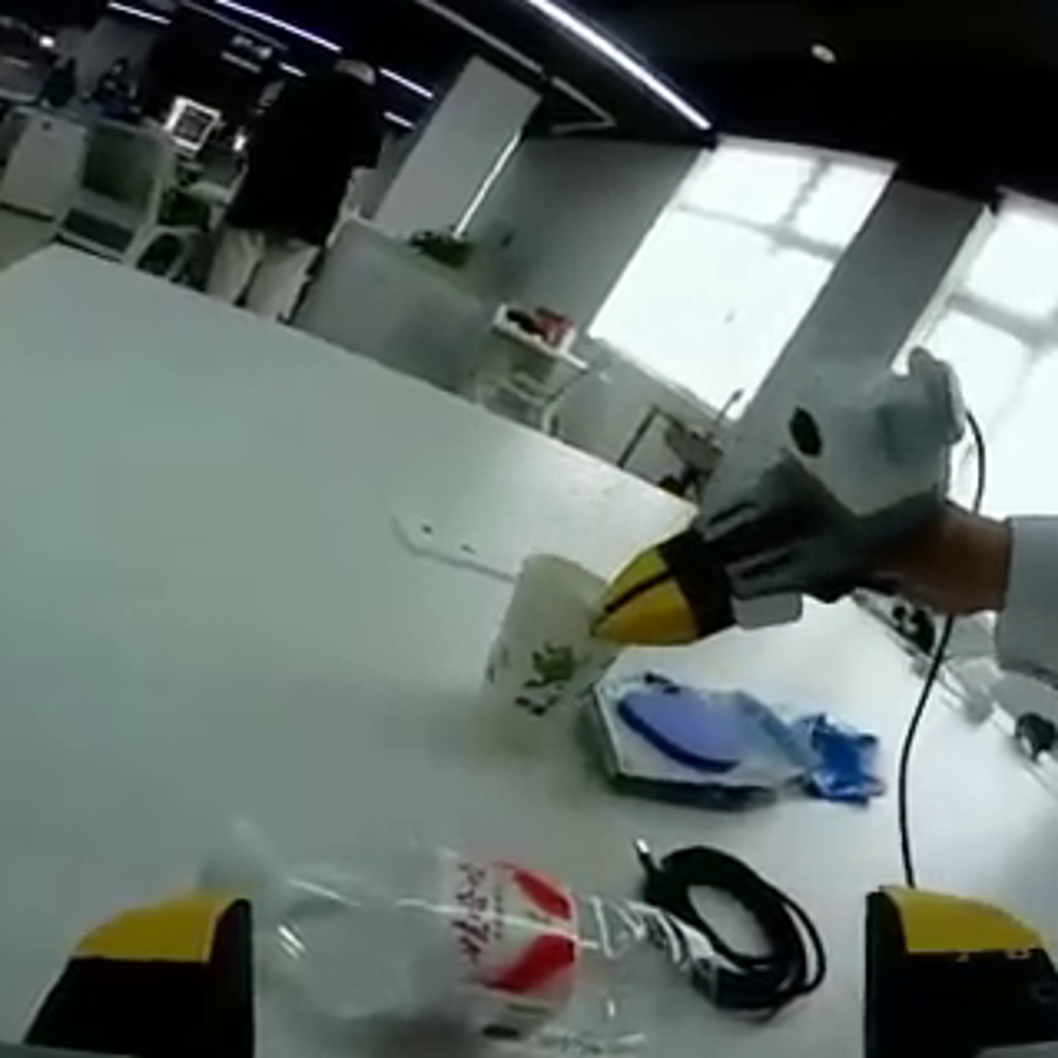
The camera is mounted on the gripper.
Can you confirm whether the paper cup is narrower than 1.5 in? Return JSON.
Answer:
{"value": false}
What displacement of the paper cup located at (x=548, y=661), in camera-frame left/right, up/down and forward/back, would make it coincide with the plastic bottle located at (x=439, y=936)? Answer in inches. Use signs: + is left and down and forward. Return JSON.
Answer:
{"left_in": 1.1, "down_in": 2.5, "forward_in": -6.6}
